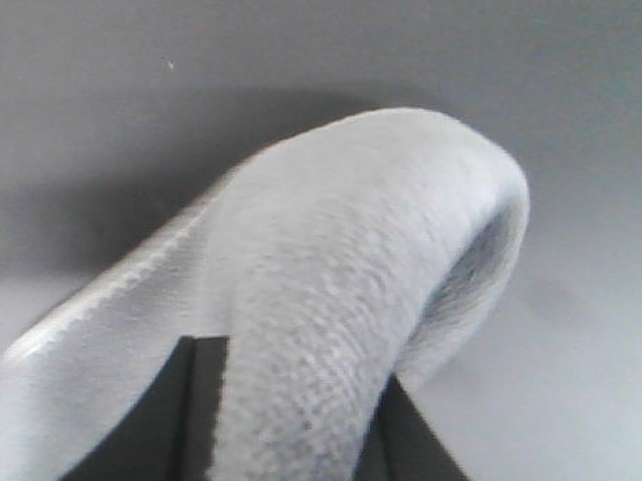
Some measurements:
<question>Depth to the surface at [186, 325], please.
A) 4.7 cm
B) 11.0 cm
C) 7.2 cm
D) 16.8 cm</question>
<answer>D</answer>
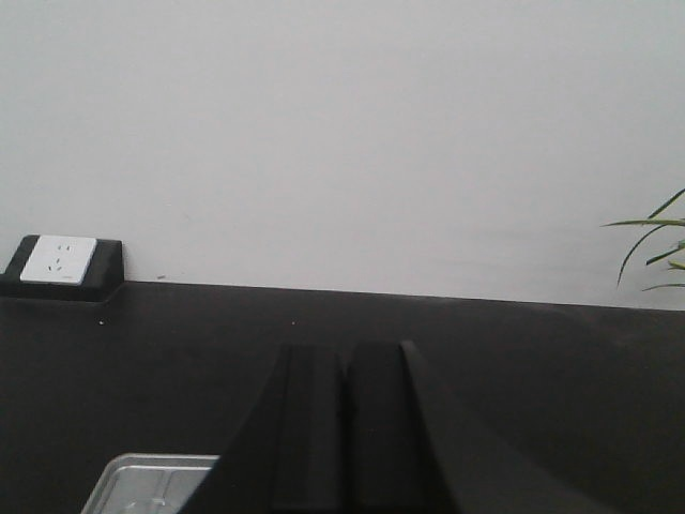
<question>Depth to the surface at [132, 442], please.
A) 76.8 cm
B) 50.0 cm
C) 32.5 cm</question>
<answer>B</answer>
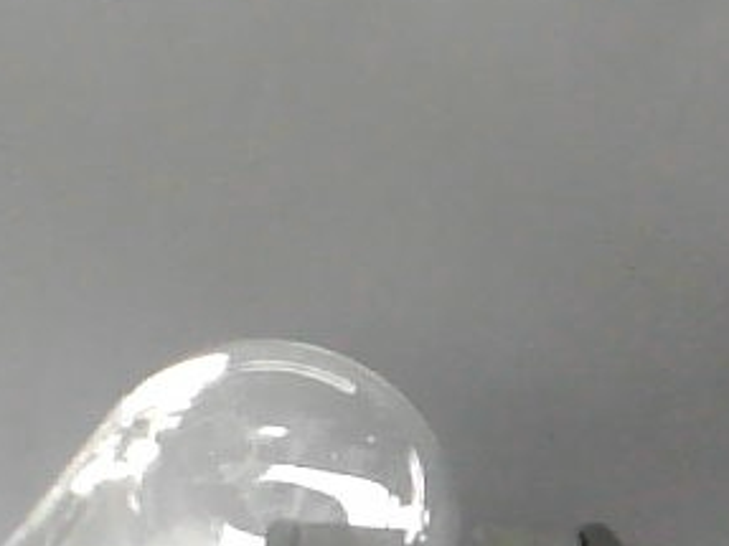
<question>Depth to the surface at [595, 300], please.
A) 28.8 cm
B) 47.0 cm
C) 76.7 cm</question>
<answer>A</answer>
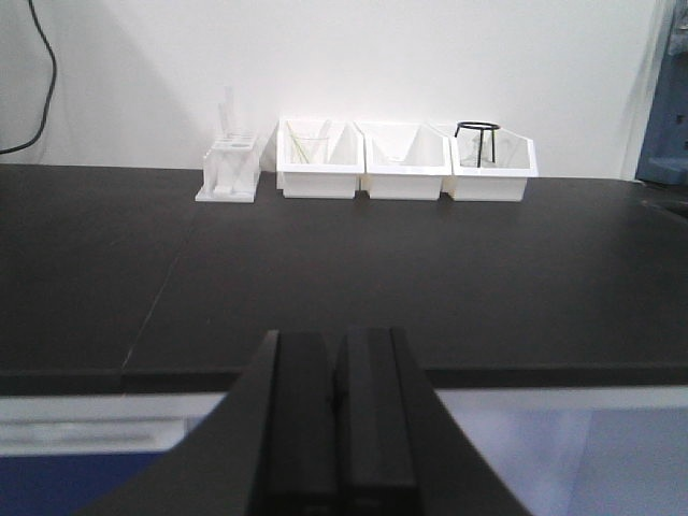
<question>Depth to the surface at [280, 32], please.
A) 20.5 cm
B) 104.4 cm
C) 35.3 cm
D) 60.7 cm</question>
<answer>B</answer>
